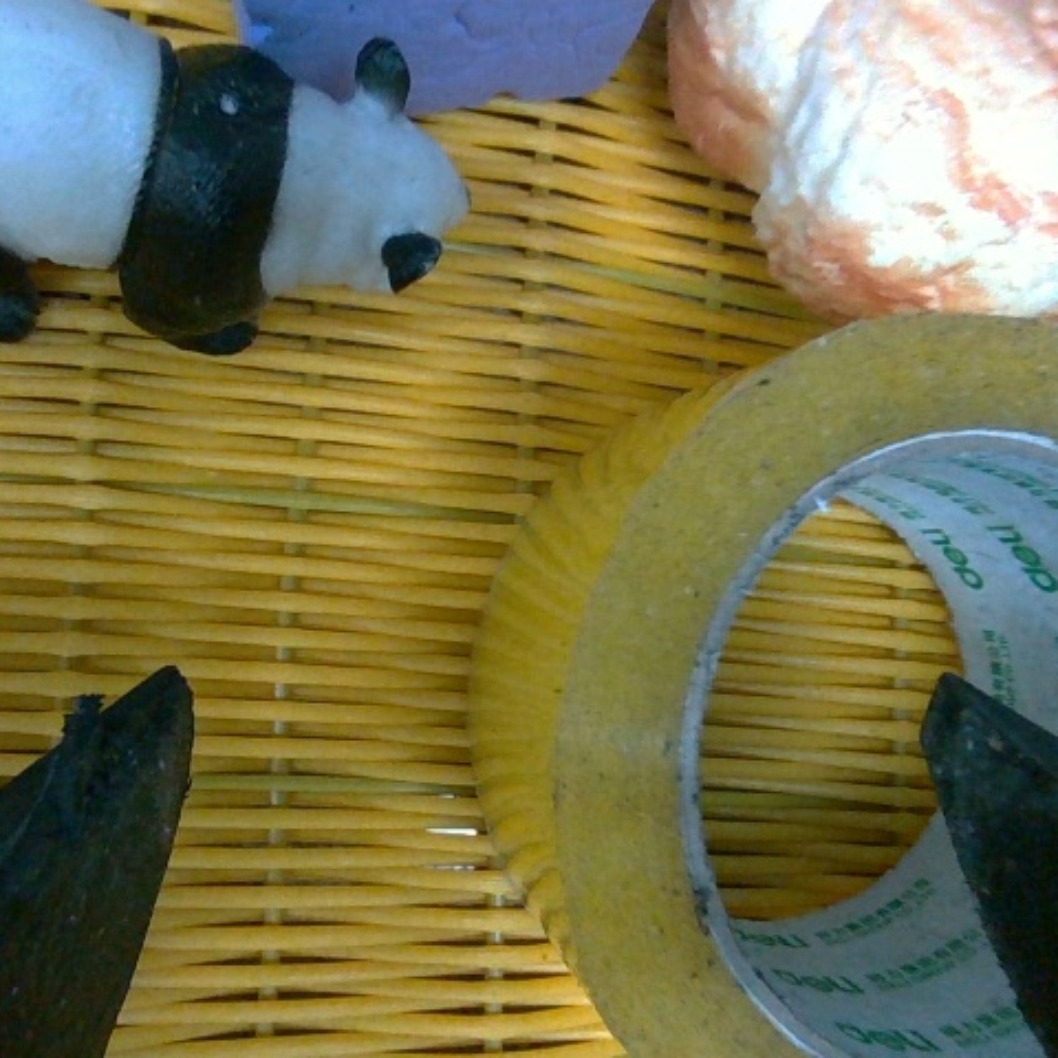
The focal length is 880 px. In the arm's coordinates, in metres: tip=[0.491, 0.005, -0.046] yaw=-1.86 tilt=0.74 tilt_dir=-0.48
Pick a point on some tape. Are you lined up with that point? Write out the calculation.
Tape: pixel (1006, 441)
Going straight down, the gripper lands at: (557, 702)
Offset right in the image ≈ 0.054 m
Offset up in the image ≈ 0.032 m
Image right, in the arm's axes = (cos(yaw), sin(yaw)) = (cos(-1.86), sin(-1.86)) = (-0.285, -0.958)
Image up, in the arm's axes = (-sin(yaw), cos(yaw)) = (0.958, -0.285)
Move = offset right · image right + offset up · image up = 0.054 · (-0.285, -0.958) + 0.032 · (0.958, -0.285) = (0.015, -0.061) m
Goal = tip + move = (0.491, 0.005) + (0.015, -0.061) = (0.506, -0.056) m
Distance to move = √(0.015² + (-0.061)²) = 0.063 m
Lined up (within 0.02 m)? 0.063 ≥ 0.02, so no
